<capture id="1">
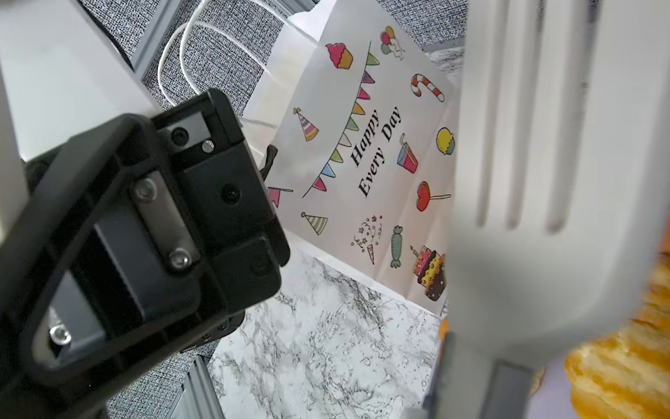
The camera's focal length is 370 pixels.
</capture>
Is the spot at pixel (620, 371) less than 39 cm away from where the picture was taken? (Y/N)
Y
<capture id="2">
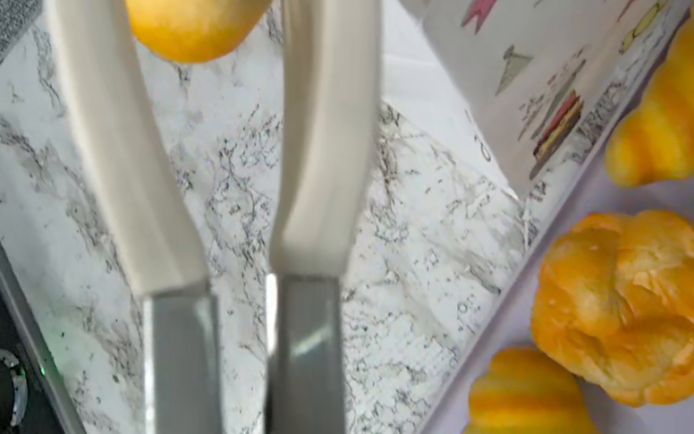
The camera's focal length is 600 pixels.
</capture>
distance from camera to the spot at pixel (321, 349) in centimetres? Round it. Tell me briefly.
About 6 cm.
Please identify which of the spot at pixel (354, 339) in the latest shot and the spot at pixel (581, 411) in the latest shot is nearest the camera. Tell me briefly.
Should be the spot at pixel (581, 411) in the latest shot.
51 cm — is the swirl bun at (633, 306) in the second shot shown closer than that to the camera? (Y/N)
Y
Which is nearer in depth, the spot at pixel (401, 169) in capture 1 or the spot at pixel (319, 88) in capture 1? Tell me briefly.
Looks like the spot at pixel (319, 88) in capture 1.
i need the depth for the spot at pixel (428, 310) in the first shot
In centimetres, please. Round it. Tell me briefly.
Around 43 cm.
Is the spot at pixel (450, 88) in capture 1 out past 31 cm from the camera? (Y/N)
Y
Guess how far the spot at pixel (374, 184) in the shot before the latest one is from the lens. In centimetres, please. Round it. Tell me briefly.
It's 36 cm away.
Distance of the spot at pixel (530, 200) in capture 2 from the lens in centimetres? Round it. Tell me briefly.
Roughly 38 cm.
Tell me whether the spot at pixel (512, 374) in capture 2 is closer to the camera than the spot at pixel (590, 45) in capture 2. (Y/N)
N
